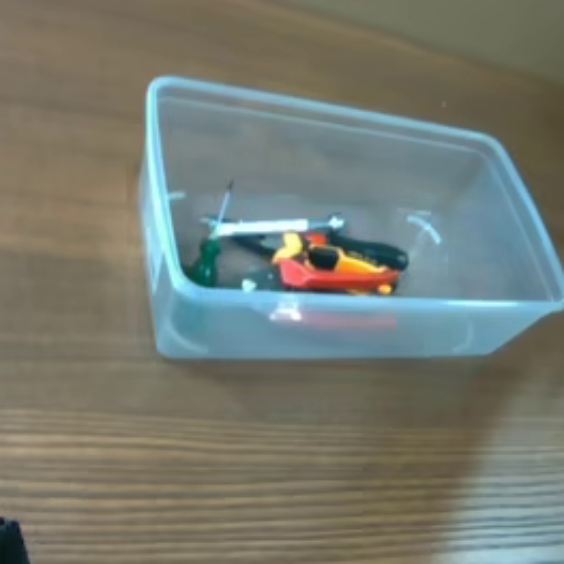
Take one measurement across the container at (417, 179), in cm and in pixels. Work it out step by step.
Physical span ≈ 19.5 cm
Edge pixels: (354, 110), (354, 357)
Span in pixels = 357 − 110 = 247 px
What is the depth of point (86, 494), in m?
0.401
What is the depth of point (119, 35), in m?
0.629
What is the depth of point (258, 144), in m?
0.543
